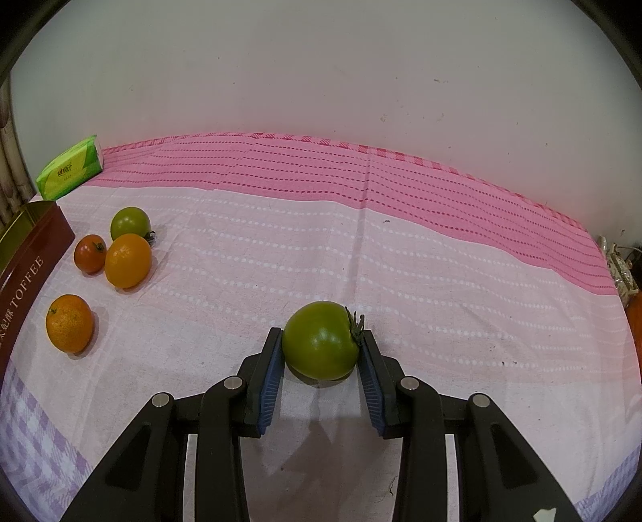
Tell me how wide the green tomato is. [cm] Roughly is fine. Digits only. 3
How far off is the cloth from whoever took this picture (cm)? Roughly is fine. Digits only. 16
